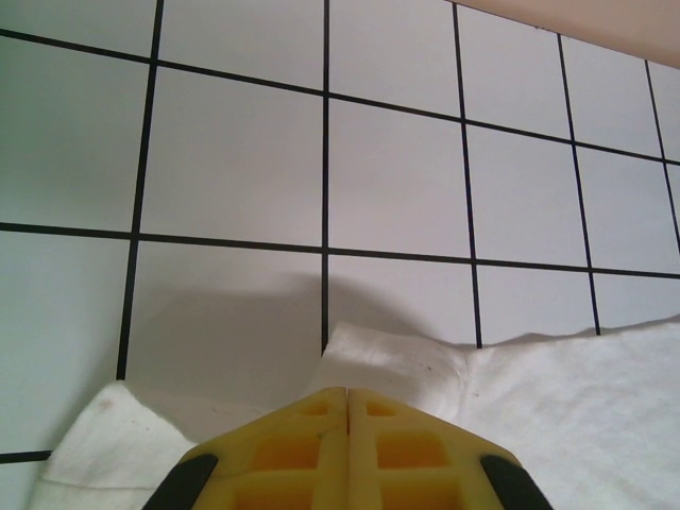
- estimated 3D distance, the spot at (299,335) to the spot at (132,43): 185 millimetres
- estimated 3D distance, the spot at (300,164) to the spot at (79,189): 115 millimetres
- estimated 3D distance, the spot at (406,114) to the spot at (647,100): 242 millimetres
